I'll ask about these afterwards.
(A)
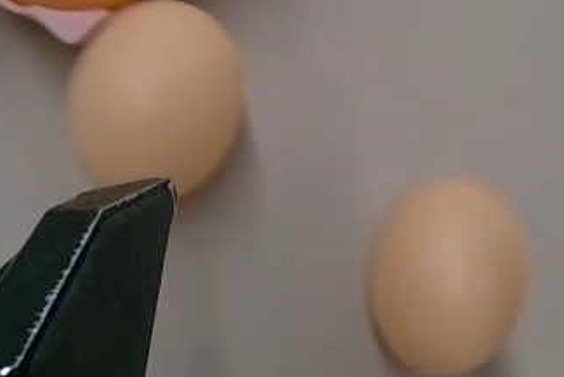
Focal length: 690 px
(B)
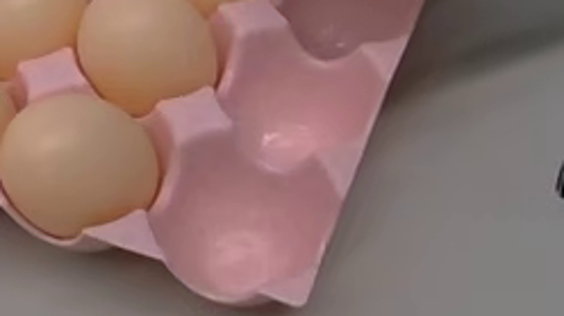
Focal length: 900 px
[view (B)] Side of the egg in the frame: left.
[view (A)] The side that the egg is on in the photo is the right.
